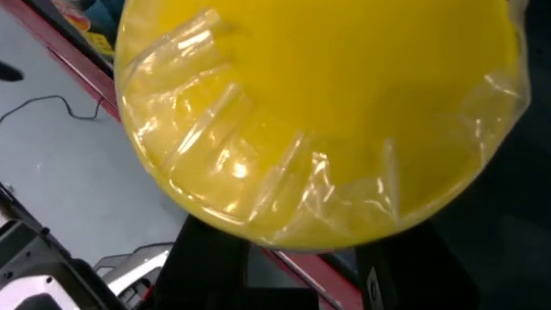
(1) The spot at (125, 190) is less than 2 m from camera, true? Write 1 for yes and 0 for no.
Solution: 1
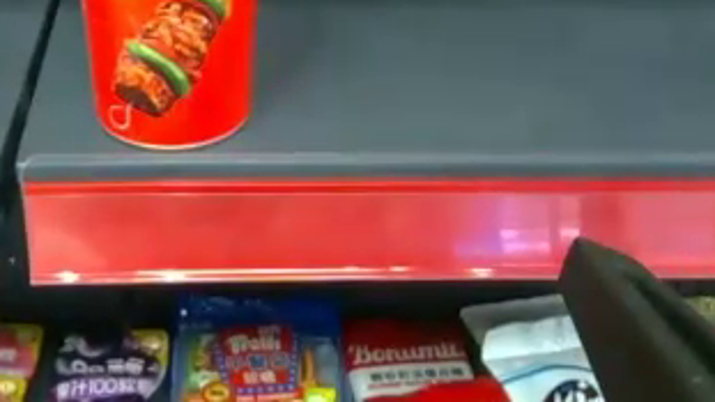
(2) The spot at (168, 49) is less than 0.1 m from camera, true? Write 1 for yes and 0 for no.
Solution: 0
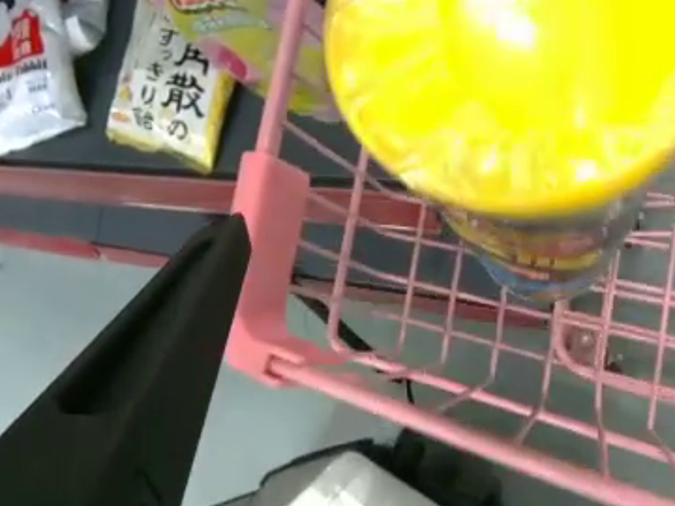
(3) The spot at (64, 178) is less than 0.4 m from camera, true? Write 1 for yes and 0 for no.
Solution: 0
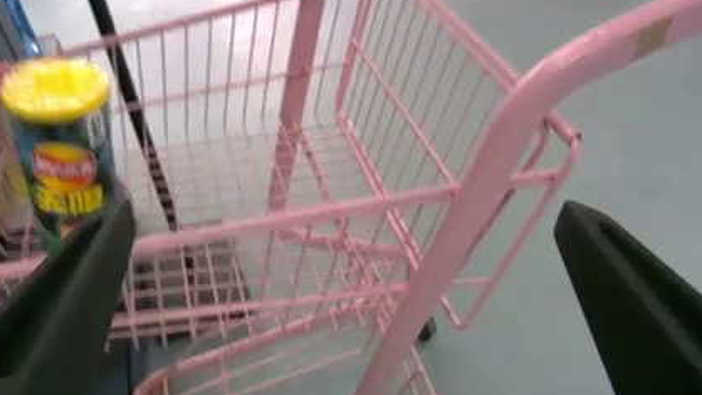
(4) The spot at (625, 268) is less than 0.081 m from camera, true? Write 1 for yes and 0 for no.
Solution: 0
